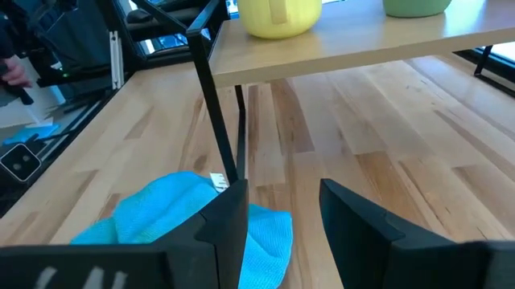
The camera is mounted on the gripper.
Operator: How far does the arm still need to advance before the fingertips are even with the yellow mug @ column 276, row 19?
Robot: 14.3 cm
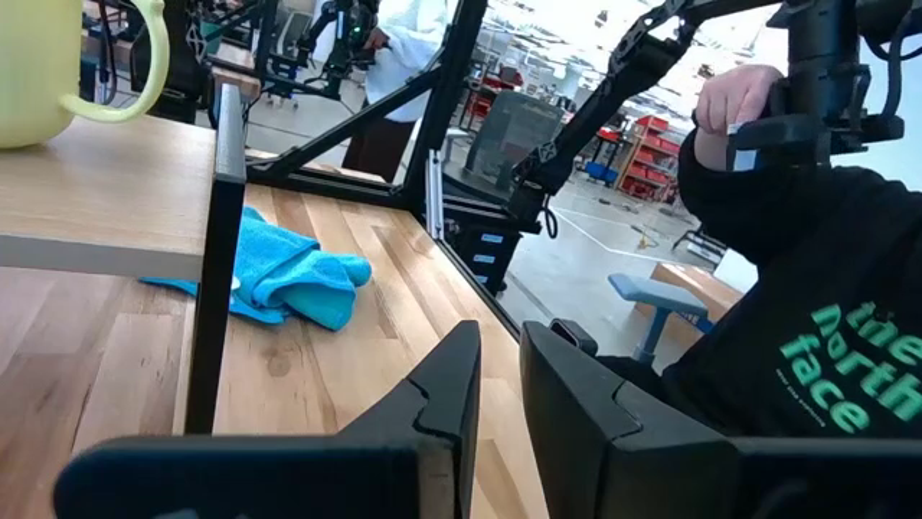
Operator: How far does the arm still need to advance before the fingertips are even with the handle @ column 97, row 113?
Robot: 11.3 cm
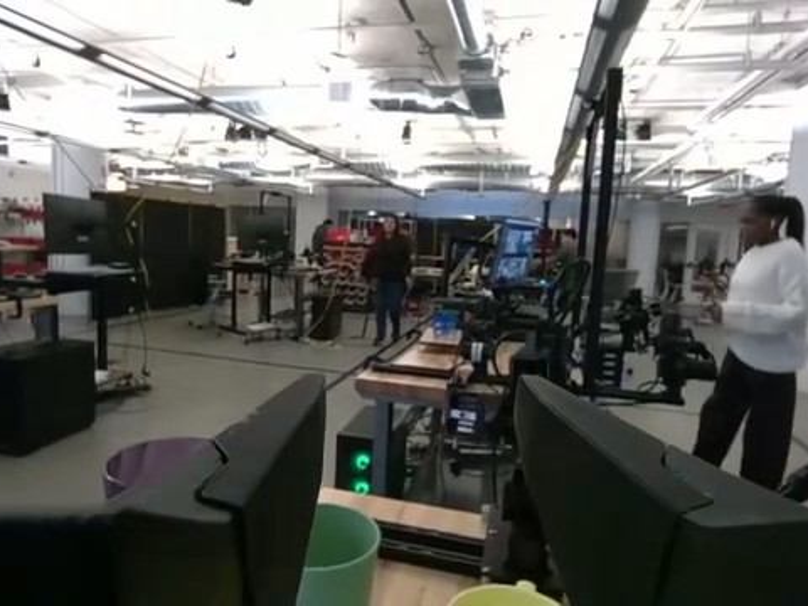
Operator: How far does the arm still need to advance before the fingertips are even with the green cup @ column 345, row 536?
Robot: 21.5 cm
